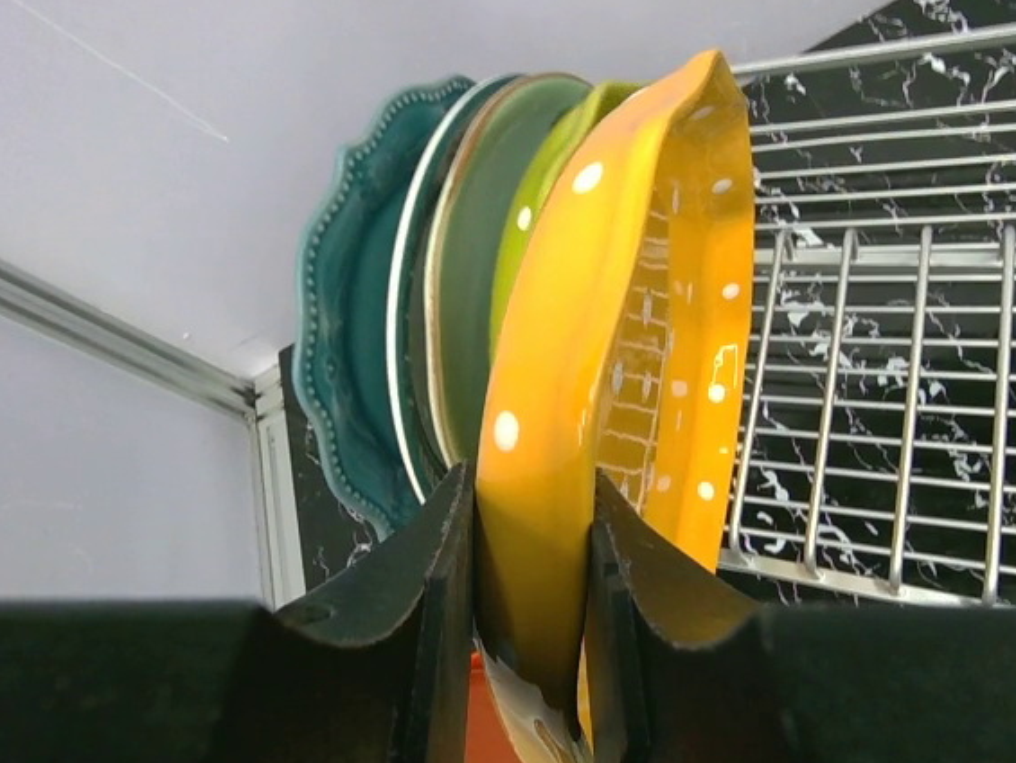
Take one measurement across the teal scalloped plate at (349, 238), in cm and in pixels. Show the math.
Physical size ≈ 14.7 cm
Edges: (341, 503), (395, 96)
Size in the image = √((395 − 341)² + (503 − 96)²) = 411 px
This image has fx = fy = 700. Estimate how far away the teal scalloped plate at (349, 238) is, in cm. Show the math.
Depth = focal length × physical size / size in the image = 700 × 14.7 / 411 = 25.0 cm
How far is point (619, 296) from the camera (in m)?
0.122
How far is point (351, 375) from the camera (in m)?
0.257
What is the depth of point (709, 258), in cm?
25.0
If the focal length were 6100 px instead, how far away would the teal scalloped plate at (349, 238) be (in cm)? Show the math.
Depth = focal length × physical size / size in the image = 6100 × 14.7 / 411 = 218.2 cm
